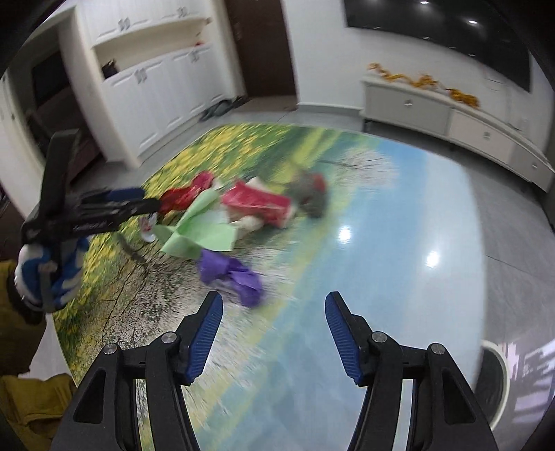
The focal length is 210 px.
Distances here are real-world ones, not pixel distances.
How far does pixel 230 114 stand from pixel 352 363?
246.2 centimetres

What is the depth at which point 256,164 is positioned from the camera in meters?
0.331

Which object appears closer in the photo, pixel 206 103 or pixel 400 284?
pixel 400 284

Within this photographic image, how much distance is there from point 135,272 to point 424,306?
326mm

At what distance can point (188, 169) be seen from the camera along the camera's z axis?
14.67 inches

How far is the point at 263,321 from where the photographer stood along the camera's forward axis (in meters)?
0.175

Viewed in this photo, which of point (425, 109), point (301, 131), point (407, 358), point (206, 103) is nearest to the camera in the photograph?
point (407, 358)

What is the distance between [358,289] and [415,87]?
158.6 centimetres

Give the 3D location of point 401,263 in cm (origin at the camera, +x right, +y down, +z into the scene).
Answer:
(12.6, 2.1, 18.3)

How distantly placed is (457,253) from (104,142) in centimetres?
267.0

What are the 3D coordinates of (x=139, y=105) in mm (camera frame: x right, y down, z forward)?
(-1214, -1230, 1345)

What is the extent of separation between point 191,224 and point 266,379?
0.523ft

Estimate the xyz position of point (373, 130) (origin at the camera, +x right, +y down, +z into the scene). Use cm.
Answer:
(73.0, -81.5, 129.5)

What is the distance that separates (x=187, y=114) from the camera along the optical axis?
1.877 m

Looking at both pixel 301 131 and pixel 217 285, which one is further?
pixel 301 131

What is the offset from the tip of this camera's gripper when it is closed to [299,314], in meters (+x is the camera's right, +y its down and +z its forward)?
(0.021, 0.025, 0.044)

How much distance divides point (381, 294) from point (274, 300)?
3.78 inches

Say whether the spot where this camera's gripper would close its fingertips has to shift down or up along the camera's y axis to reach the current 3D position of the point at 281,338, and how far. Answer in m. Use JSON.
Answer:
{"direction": "down", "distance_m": 0.043}

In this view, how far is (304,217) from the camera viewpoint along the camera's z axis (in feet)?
0.788

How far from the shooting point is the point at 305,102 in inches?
63.44

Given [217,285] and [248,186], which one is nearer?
[217,285]

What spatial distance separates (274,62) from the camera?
1.824m

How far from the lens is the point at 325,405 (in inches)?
4.80

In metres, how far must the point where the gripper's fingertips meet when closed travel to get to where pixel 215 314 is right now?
0.041

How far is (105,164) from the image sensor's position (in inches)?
81.76

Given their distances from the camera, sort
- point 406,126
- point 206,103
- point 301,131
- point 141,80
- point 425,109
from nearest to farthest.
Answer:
point 301,131 → point 425,109 → point 406,126 → point 141,80 → point 206,103

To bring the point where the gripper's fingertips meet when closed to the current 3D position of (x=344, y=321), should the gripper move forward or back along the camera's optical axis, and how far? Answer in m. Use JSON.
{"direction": "back", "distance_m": 0.043}
